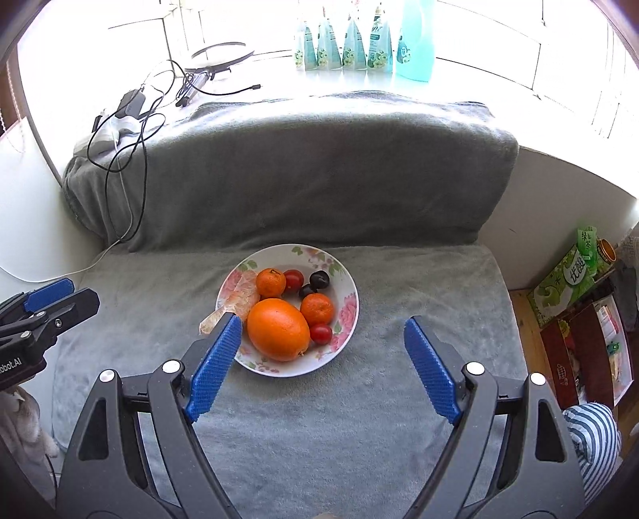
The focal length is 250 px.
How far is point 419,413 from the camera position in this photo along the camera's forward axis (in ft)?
0.713

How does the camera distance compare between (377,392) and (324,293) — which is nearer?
(377,392)

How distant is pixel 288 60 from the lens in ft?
2.014

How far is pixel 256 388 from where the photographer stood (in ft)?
0.821

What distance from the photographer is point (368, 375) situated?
25.5 centimetres

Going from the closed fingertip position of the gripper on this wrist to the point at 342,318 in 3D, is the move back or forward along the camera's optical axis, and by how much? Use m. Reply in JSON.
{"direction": "forward", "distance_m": 0.151}

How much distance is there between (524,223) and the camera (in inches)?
14.38

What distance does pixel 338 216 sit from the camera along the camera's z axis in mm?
349

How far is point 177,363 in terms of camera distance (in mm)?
70

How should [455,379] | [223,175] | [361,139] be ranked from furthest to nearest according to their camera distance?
[223,175]
[361,139]
[455,379]

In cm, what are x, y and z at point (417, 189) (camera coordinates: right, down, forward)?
(13.0, -8.5, 30.6)

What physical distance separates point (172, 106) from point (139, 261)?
33.6 cm

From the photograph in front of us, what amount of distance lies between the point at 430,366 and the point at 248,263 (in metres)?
0.287

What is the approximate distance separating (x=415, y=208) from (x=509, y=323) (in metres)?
0.222

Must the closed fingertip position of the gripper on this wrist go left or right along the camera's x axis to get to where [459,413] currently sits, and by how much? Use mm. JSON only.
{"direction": "right", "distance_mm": 42}

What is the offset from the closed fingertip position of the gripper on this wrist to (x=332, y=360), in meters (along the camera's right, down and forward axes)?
(0.013, 0.090, 0.139)

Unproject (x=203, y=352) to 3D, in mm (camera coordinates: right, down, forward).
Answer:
(-44, 38, 80)

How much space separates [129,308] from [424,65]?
0.756 metres

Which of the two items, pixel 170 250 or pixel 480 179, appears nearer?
pixel 480 179

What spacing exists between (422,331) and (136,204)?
1.507 feet

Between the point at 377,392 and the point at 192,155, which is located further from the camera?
the point at 192,155

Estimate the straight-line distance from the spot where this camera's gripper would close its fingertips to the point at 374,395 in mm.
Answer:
176

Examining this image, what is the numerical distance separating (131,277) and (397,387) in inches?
18.24

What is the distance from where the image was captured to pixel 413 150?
0.265 m

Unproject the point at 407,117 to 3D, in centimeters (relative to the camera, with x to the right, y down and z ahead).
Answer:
(10.1, -15.6, 24.4)

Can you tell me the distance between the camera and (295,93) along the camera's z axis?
1.184ft

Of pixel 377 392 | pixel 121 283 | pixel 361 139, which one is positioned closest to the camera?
pixel 377 392
